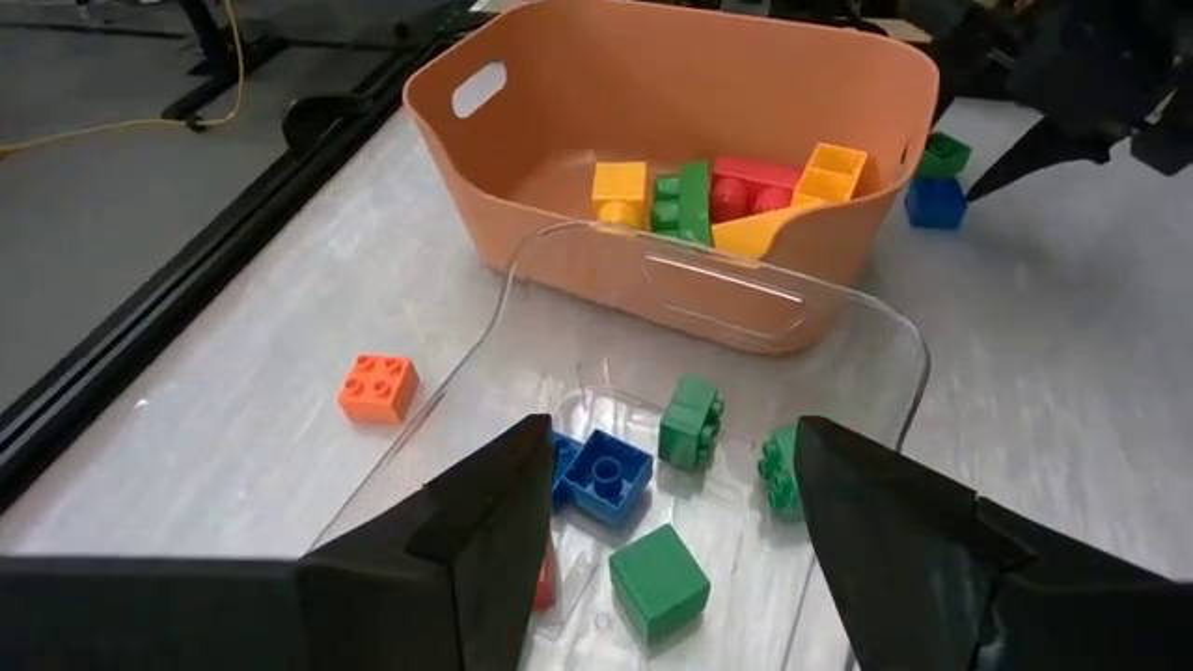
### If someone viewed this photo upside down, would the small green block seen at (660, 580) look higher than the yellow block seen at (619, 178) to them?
yes

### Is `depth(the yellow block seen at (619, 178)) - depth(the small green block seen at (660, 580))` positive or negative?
positive

